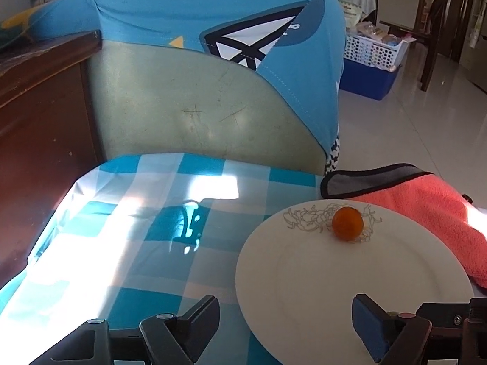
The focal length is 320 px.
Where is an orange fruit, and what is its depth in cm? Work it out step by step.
Position in the image: (346, 224)
Opposite edges: (347, 206), (347, 241)
Apparent size = 241 - 206 = 35 px
Physical size ≈ 3.4 cm
Distance from the camera = focal length · physical size / apparent size = 320 · 3.4 / 35 = 31.1 cm
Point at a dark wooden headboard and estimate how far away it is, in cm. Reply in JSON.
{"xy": [28, 135], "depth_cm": 22.4}
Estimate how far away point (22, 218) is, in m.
0.23
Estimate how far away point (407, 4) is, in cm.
340.1
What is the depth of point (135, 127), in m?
0.36
